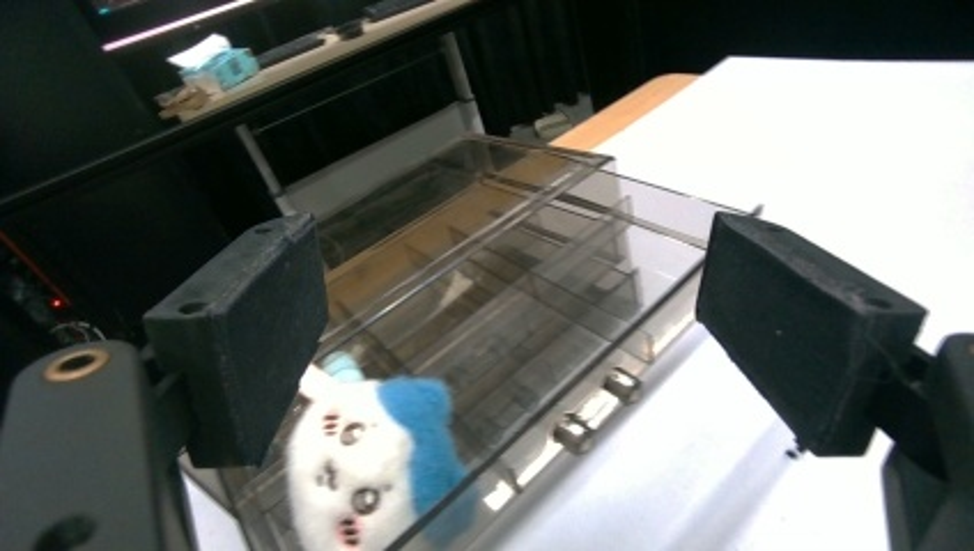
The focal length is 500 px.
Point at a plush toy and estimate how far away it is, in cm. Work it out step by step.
Position in the image: (373, 462)
Edge pixels: (288, 452), (453, 452)
Size in pixels = 453 − 288 = 165 px
Actual size ≈ 5.4 cm
Distance from the camera = focal length × actual size ÷ size in pixels = 500 × 5.4 ÷ 165 = 16.4 cm
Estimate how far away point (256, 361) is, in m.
0.077
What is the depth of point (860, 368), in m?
0.068
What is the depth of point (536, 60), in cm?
216.4
